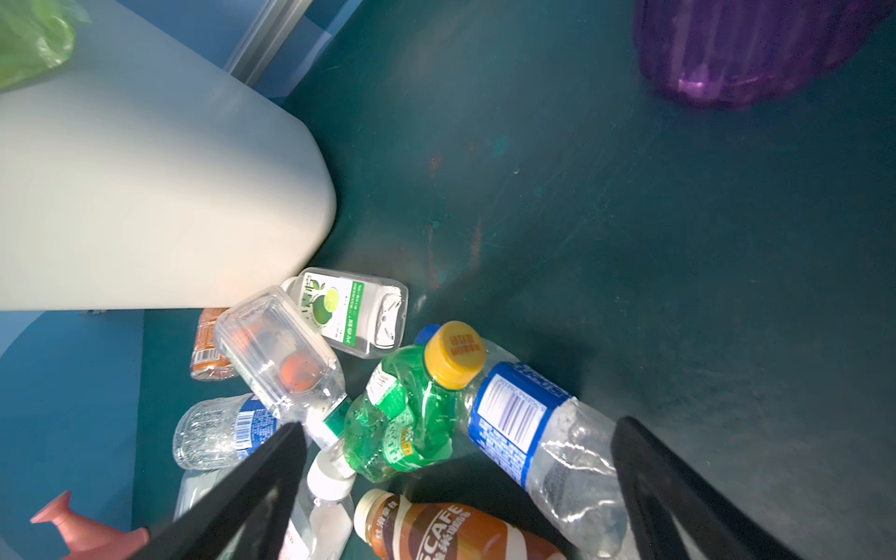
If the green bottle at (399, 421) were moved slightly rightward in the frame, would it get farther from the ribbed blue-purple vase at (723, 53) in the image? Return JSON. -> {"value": "no"}
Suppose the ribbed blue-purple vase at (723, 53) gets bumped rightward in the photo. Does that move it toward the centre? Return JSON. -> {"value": "no"}
